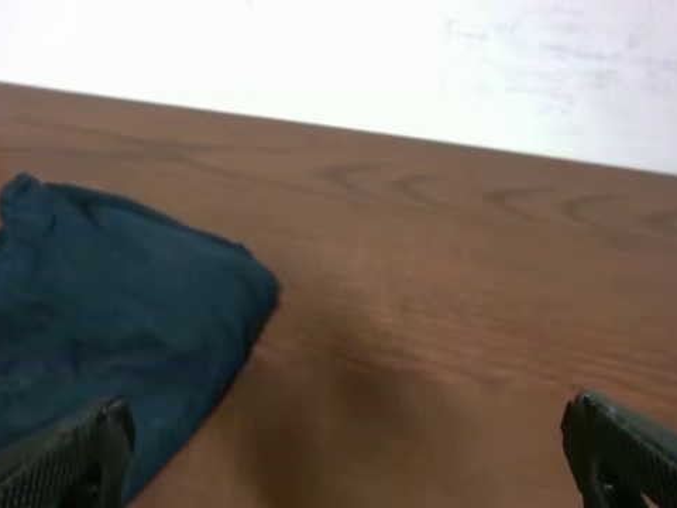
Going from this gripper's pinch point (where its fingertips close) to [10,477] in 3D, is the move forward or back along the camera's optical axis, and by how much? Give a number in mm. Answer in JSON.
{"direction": "back", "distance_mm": 32}

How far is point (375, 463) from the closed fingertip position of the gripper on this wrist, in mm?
265

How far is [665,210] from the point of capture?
0.549m

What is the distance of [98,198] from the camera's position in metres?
0.427

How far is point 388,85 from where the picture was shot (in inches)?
21.71

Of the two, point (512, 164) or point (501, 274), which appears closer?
point (501, 274)

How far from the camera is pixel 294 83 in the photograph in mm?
564

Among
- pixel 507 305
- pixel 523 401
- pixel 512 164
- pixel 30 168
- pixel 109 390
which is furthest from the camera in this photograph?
pixel 512 164

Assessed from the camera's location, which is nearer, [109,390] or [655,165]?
[109,390]

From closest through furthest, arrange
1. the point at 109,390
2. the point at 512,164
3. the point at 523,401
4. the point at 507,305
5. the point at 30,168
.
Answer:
the point at 109,390
the point at 523,401
the point at 507,305
the point at 30,168
the point at 512,164

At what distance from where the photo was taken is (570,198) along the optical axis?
21.60 inches

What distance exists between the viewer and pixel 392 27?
19.72 inches

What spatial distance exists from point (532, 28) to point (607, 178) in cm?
22.3

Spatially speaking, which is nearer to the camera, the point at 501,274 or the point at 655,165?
the point at 501,274

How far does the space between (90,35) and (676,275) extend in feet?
2.370

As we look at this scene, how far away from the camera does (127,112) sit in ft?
1.923

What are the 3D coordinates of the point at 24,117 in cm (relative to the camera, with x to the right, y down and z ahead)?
(-38.1, -16.5, 56.2)

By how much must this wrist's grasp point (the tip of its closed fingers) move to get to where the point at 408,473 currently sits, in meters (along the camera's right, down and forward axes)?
(0.049, 0.125, 0.233)

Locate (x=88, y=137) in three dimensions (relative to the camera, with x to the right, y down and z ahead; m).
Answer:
(-0.296, -0.138, 0.547)

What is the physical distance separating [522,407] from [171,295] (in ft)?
0.964

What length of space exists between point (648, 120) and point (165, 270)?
22.59 inches

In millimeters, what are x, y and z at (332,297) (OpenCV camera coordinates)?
(-6, 40, 425)

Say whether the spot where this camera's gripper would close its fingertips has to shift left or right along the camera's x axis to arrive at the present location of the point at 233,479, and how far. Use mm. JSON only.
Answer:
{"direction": "left", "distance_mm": 74}

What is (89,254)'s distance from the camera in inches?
14.30

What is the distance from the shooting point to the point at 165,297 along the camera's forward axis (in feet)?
1.157

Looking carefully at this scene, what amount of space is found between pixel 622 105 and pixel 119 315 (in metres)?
0.584

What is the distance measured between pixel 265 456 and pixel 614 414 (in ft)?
0.961
